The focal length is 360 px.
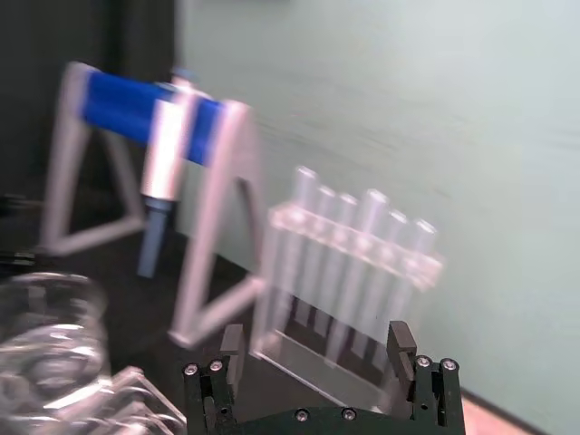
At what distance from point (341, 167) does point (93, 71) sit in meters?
0.475

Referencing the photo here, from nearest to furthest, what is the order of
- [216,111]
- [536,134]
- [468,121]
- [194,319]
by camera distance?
1. [216,111]
2. [194,319]
3. [536,134]
4. [468,121]

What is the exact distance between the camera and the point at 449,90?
58.0cm

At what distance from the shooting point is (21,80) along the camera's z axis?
0.729 meters

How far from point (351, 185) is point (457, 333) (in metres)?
0.355

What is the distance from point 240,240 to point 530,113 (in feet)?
2.462

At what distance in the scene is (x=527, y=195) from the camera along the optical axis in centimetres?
54.6

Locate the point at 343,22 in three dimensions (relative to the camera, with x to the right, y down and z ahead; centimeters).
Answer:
(10.0, -36.7, 66.2)

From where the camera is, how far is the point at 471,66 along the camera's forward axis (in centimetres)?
55.2

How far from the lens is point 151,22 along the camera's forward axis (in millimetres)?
862

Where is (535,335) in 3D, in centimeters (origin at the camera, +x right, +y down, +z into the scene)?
(41.1, 19.7, 59.1)

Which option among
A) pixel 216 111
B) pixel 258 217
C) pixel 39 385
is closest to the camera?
pixel 39 385

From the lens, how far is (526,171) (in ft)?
1.766

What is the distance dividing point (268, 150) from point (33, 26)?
0.538 m

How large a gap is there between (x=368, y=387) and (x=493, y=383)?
43.0 centimetres

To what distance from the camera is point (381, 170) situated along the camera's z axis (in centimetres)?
69.5

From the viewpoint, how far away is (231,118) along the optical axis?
1.194 feet

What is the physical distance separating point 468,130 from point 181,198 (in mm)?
829

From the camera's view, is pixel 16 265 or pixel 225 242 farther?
pixel 225 242

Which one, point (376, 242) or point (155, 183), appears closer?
point (376, 242)

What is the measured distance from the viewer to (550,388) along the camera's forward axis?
0.599 metres

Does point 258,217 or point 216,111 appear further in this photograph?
point 258,217

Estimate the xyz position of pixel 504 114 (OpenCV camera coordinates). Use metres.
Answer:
(0.328, -0.158, 0.540)
